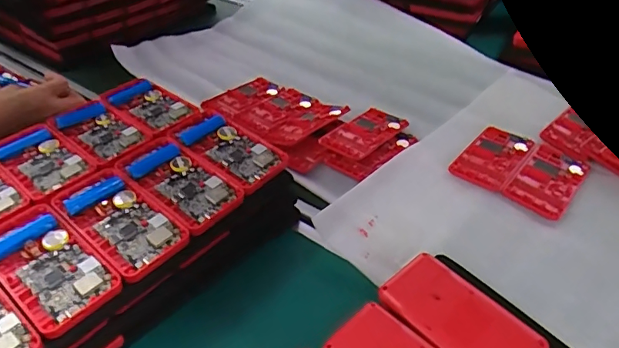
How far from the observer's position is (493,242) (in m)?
0.447

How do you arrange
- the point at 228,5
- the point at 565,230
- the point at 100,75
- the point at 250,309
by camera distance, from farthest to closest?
the point at 228,5 > the point at 100,75 > the point at 565,230 > the point at 250,309

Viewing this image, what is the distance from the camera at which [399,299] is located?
14.94 inches

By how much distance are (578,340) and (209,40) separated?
2.517 ft

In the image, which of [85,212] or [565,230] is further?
[565,230]

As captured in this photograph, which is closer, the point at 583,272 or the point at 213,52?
the point at 583,272

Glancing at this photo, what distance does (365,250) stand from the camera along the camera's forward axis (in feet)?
1.487

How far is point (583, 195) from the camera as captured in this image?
50.7 centimetres

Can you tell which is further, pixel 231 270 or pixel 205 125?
pixel 205 125

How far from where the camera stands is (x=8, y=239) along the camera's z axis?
0.376 metres

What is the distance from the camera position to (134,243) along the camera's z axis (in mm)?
384

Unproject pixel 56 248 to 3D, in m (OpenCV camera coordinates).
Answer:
(-0.202, 0.059, 0.376)

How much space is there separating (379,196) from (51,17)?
0.574 m

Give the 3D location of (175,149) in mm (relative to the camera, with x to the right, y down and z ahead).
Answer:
(-133, -24, 466)

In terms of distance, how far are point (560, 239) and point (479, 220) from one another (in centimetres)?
7.7

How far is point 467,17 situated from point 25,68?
735 mm

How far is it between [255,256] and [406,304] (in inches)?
6.03

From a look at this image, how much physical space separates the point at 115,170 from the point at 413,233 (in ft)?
0.956

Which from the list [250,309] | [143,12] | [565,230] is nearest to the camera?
[250,309]

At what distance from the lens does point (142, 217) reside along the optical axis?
0.406 metres

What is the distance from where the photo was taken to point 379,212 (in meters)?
0.477

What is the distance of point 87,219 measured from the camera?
0.397 m

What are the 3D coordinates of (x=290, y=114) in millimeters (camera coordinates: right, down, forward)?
(-25, -80, 635)
